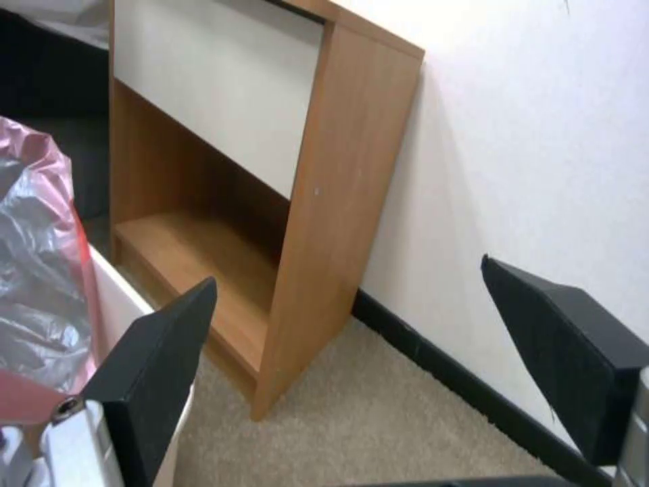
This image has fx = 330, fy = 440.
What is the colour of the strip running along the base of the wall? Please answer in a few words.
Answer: Black.
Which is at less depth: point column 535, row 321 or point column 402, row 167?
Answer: point column 535, row 321
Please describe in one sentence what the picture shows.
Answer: The picture shows a wooden cabinet with an open lower shelf standing on a carpeted floor beside a pale wall, with a plastic-lined container at the left and dark gripper fingers at the edges.
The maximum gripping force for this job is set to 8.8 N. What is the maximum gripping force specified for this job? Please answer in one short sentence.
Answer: The maximum gripping force is 8.8 N.
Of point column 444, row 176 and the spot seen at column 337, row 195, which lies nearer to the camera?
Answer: the spot seen at column 337, row 195
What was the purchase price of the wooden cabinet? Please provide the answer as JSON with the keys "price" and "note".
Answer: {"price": null, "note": "The purchase price cannot be determined from the photo."}
